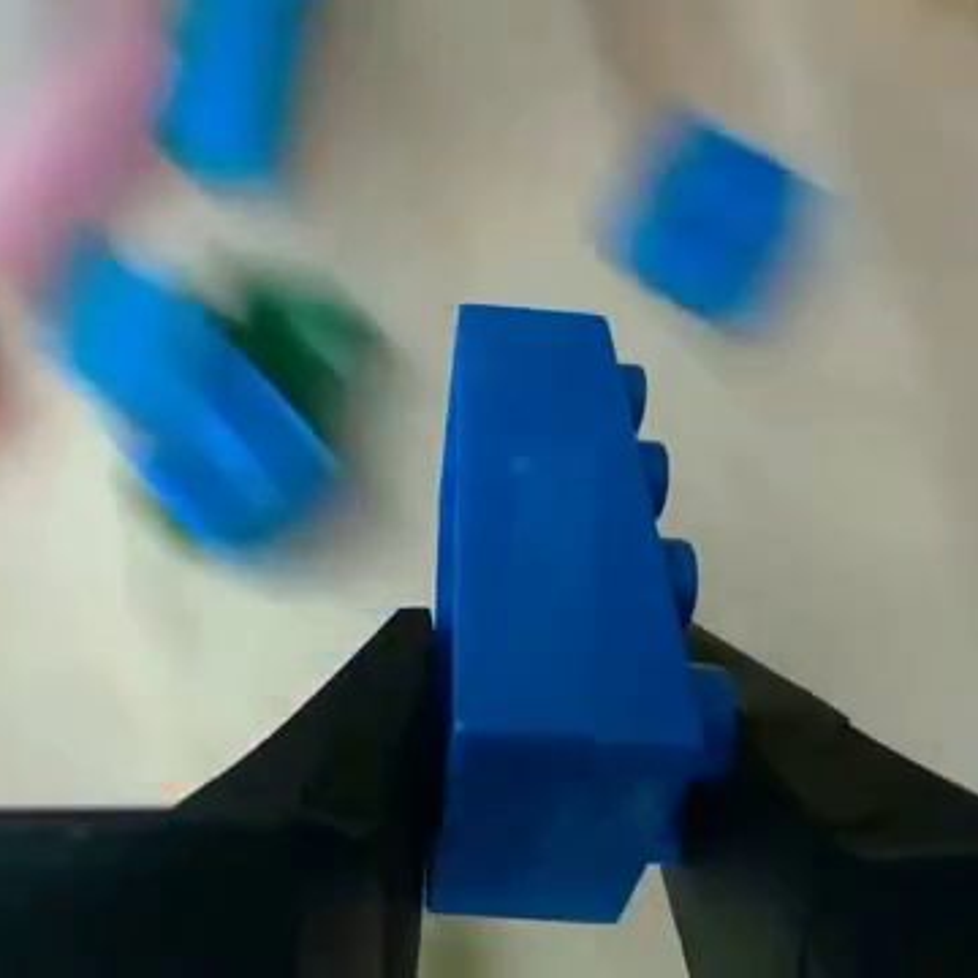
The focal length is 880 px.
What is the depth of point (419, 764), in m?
0.075
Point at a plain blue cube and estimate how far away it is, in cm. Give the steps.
Pixel: (713, 207)
Edges: (671, 298), (747, 144)
Size in the image = sqrt((747 - 671)**2 + (298 - 144)**2) = 172 px
Physical size ~ 3.5 cm
Distance = focal length * physical size / size in the image = 880 * 3.5 / 172 = 17.9 cm
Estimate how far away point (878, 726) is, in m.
0.191
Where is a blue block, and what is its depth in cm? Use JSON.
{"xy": [574, 756], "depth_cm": 6.6}
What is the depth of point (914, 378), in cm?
19.7
